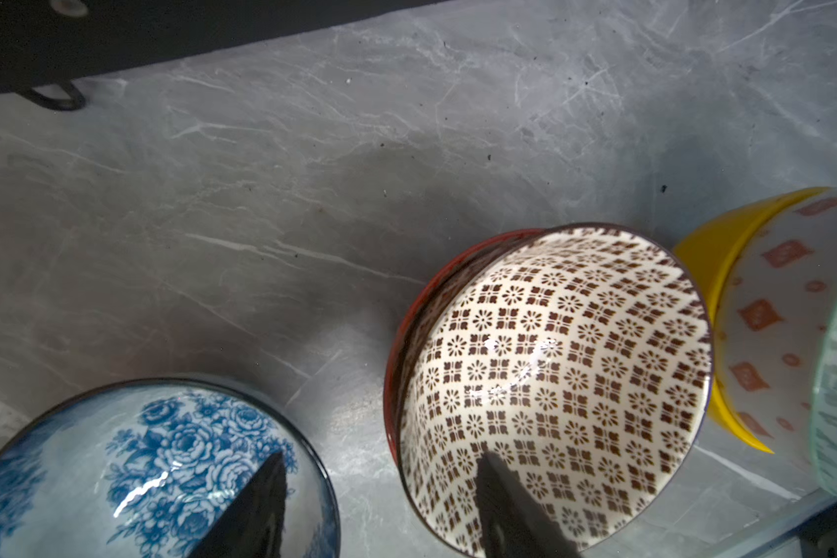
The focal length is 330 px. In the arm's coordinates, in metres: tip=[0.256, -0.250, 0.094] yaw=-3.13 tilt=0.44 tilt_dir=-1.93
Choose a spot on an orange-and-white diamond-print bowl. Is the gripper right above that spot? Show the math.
Orange-and-white diamond-print bowl: pixel (768, 325)
Where the gripper would land: (354, 375)
Gap right in the picture ~ 0.140 m
Gap up in the picture ~ 0.033 m
Picture right, in the arm's axes = (cos(yaw), sin(yaw)) = (cos(-3.13), sin(-3.13)) = (-1.000, -0.012)
Picture up, in the arm's axes = (-sin(yaw), cos(yaw)) = (0.012, -1.000)
Move = gap right * picture right + gap up * picture up = 0.140 * (-1.000, -0.012) + 0.033 * (0.012, -1.000) = (-0.140, -0.035) m
New position = tip + move = (0.256, -0.250) + (-0.140, -0.035) = (0.116, -0.285) m
Length of the move = sqrt((-0.140)**2 + (-0.035)**2) = 0.144 m
Lined up (within 0.02 m)? 0.144 >= 0.02, so no
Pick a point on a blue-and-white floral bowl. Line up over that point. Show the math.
Blue-and-white floral bowl: pixel (99, 479)
Where the gripper would land: (354, 375)
Gap right in the picture ~ -0.109 m
Gap up in the picture ~ -0.030 m
Picture right, in the arm's axes = (cos(yaw), sin(yaw)) = (cos(-3.13), sin(-3.13)) = (-1.000, -0.012)
Picture up, in the arm's axes = (-sin(yaw), cos(yaw)) = (0.012, -1.000)
Move = gap right * picture right + gap up * picture up = -0.109 * (-1.000, -0.012) + (-0.030) * (0.012, -1.000) = (0.109, 0.031) m
New position = tip + move = (0.256, -0.250) + (0.109, 0.031) = (0.365, -0.219) m
Length of the move = sqrt(0.109**2 + 0.031**2) = 0.113 m
Lined up to begin with (within 0.02 m)? 0.113 >= 0.02, so no
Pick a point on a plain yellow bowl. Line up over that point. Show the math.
Plain yellow bowl: pixel (713, 258)
Where the gripper would land: (354, 375)
Gap right in the picture ~ 0.151 m
Gap up in the picture ~ 0.056 m
Picture right, in the arm's axes = (cos(yaw), sin(yaw)) = (cos(-3.13), sin(-3.13)) = (-1.000, -0.012)
Picture up, in the arm's axes = (-sin(yaw), cos(yaw)) = (0.012, -1.000)
Move = gap right * picture right + gap up * picture up = 0.151 * (-1.000, -0.012) + 0.056 * (0.012, -1.000) = (-0.150, -0.058) m
New position = tip + move = (0.256, -0.250) + (-0.150, -0.058) = (0.106, -0.308) m
Length of the move = sqrt((-0.150)**2 + (-0.058)**2) = 0.161 m
Lined up to begin with (within 0.02 m)? 0.161 >= 0.02, so no
